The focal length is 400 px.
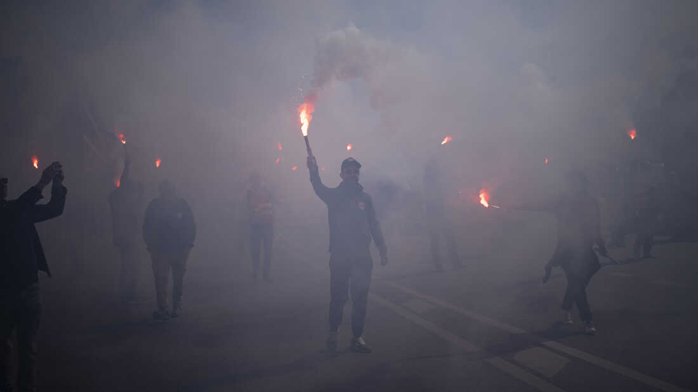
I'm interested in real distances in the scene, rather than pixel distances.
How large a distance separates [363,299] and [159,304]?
276 cm

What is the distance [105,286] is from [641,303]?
851 centimetres

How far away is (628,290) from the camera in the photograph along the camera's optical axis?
573 cm

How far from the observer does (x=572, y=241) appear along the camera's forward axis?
177 inches

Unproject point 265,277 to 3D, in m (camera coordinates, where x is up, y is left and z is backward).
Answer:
(-1.52, 1.56, -7.45)

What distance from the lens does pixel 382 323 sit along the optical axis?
15.7ft

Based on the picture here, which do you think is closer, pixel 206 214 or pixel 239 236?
pixel 239 236

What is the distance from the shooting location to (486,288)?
6184 millimetres

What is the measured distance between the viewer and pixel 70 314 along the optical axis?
5.48 metres

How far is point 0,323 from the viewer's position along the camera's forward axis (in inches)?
108

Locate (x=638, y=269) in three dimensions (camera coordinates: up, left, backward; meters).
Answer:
(-1.29, -5.10, -7.04)

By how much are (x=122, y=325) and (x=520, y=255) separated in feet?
25.3

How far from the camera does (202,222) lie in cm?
1833

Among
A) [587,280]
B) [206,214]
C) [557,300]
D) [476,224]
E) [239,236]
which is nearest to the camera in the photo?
[587,280]

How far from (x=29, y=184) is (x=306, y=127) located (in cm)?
1447

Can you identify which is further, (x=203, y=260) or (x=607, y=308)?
(x=203, y=260)

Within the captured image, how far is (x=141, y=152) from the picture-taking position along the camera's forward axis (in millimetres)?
18797

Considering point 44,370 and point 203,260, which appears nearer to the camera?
point 44,370

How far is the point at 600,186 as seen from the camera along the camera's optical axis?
15727 mm

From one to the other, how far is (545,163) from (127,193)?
2428 centimetres

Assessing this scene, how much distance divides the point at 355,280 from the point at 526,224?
39.2 feet

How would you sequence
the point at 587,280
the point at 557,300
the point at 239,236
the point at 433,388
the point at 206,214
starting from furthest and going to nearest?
the point at 206,214 > the point at 239,236 > the point at 557,300 > the point at 587,280 > the point at 433,388

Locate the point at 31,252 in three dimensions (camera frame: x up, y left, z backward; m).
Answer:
(-0.42, 2.34, -2.94)
